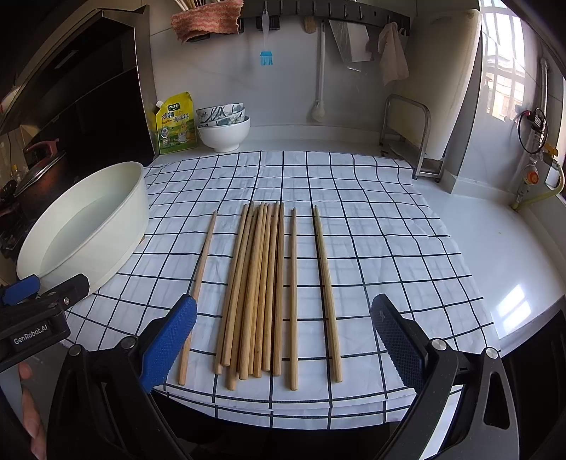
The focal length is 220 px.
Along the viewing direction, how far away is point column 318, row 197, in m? 0.342 m.
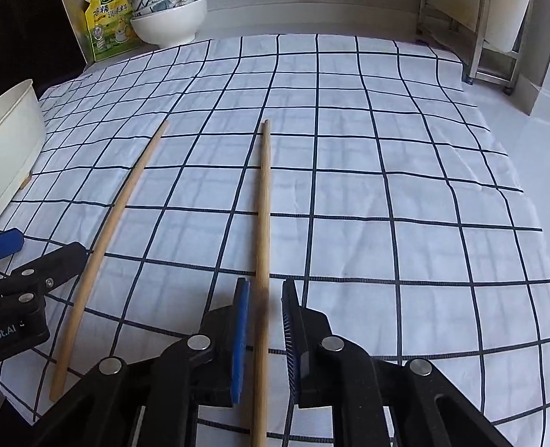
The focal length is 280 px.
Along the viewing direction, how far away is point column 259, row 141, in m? 0.208 m.
